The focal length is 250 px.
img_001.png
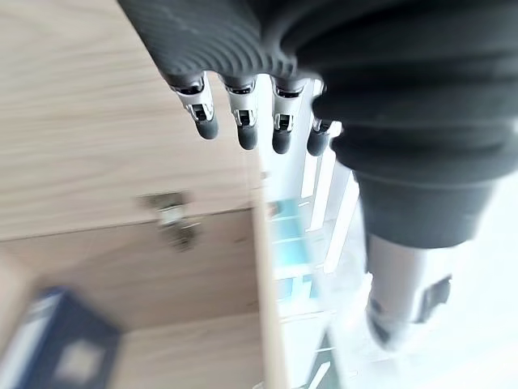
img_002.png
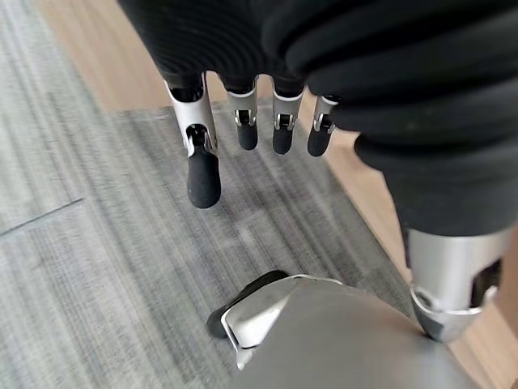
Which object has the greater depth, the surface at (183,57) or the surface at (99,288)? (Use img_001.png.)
the surface at (99,288)
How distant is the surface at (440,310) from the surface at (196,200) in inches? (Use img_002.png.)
3.9 inches
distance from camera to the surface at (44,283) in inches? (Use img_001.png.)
14.1 inches
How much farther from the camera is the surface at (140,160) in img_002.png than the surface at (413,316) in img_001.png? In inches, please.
16.2 inches
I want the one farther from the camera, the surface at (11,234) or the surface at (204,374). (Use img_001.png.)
the surface at (204,374)
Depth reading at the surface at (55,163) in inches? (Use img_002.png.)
18.5 inches
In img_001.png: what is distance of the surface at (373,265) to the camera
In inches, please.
3.3 inches
